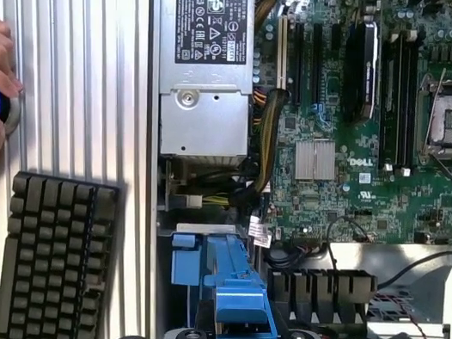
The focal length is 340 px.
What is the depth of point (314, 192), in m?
0.392
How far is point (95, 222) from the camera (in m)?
0.390
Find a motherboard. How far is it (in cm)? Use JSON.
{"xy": [382, 142], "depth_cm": 38.0}
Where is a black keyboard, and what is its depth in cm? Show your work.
Position in the image: (62, 219)
Opposite edges: (0, 289), (101, 303)
Size in the image = √((101 - 0)² + (303 - 289)²) = 102 px
Actual size ≈ 12.2 cm
Depth = focal length × actual size / size in the image = 340 × 12.2 / 102 = 40.7 cm
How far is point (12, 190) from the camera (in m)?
0.389
